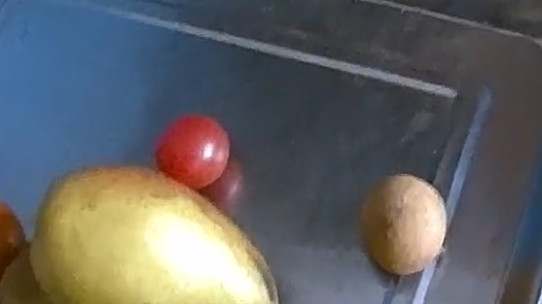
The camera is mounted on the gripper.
Q: Scanning the picture left to right like English text, which would you reach first, the small brown fruit near (x=403, y=223) or the yellow-green pear?
A: The yellow-green pear
Q: When shrinking the frame from the right edge only, which survives the crop longest, the small brown fruit near (x=403, y=223) or the yellow-green pear?
A: The yellow-green pear
